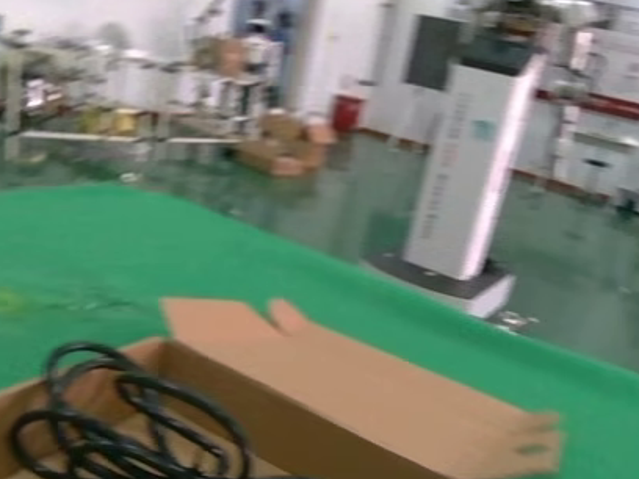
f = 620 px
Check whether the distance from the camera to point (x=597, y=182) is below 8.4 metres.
yep
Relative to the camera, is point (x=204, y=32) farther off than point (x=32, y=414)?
yep
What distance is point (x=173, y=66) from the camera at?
about 4.85 metres
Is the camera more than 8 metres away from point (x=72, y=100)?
nope
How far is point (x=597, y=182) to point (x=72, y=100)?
about 4.66 metres
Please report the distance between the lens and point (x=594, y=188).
about 5.81 metres
